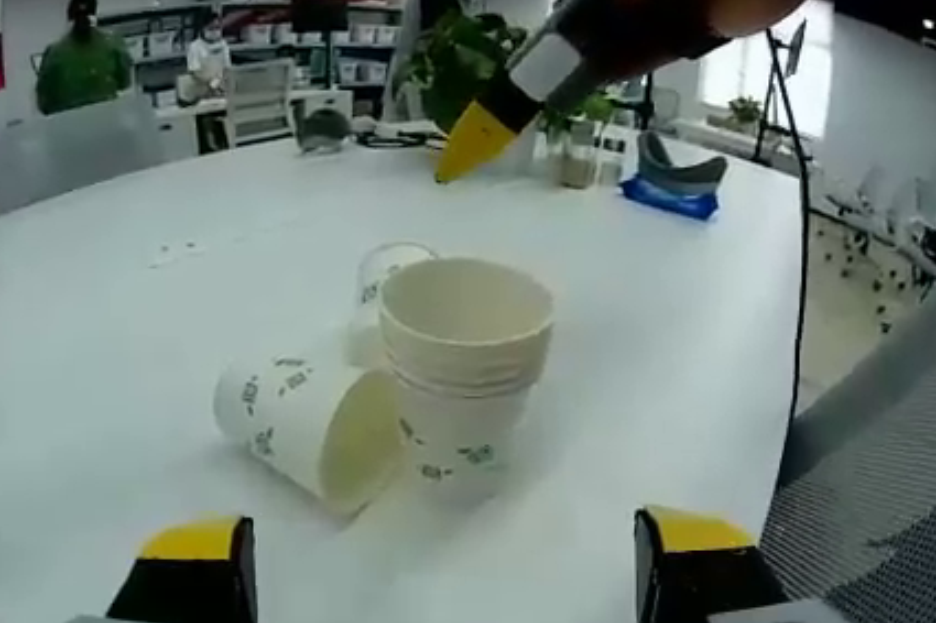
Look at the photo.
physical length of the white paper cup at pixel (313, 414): 9.2 centimetres
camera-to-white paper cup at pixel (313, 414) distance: 19.6 centimetres
